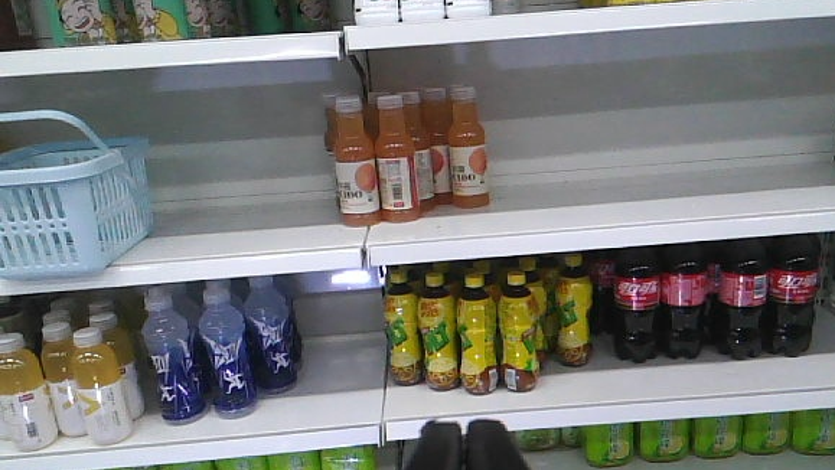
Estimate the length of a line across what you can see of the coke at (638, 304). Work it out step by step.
Actual size ≈ 7.1 cm
Endpoints: (614, 303), (656, 305)
Apparent size = √((656 − 614)² + (305 − 303)²) = 42 px
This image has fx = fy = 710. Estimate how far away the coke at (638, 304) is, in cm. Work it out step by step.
Depth = focal length × actual size / apparent size = 710 × 7.1 / 42 = 120.0 cm
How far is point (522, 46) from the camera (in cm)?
127.7
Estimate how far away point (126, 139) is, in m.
1.145
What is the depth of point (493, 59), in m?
1.290
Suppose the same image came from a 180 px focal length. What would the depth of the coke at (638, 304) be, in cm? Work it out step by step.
Depth = focal length × actual size / apparent size = 180 × 7.1 / 42 = 30.4 cm
